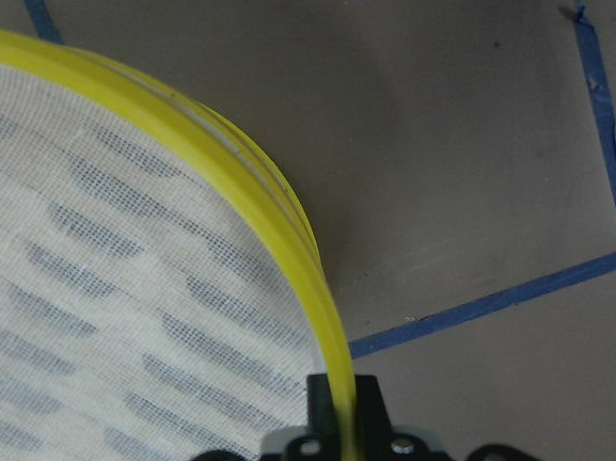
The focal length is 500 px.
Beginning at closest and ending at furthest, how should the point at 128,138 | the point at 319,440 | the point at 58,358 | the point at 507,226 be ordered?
the point at 319,440 → the point at 128,138 → the point at 58,358 → the point at 507,226

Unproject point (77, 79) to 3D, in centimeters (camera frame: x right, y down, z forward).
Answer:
(-5.4, -3.5, 11.5)

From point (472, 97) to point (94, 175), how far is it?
7.10 inches

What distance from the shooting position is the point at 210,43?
0.234 metres

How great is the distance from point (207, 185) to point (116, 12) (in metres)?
0.133

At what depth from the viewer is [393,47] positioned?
238 millimetres

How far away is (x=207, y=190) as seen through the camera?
0.488 ft

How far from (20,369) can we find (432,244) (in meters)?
0.191

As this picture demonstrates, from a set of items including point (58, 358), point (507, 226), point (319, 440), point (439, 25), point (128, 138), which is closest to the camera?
point (319, 440)

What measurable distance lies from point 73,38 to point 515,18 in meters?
0.210

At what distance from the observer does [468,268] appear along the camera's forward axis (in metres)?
0.263

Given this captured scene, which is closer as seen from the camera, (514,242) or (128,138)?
(128,138)

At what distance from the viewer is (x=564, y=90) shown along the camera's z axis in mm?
246

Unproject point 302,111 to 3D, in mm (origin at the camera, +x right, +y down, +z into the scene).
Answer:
(-3, -58, 242)

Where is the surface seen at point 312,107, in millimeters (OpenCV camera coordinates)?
(2, -60, 242)

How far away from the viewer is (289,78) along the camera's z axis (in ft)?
0.783

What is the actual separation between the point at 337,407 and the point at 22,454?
11.7cm

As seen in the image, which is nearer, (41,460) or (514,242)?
(41,460)

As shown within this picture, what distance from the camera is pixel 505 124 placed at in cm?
24.8

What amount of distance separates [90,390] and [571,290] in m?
0.239

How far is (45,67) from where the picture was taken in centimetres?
11.5

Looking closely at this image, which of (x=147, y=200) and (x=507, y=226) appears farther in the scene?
(x=507, y=226)

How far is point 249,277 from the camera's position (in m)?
0.156
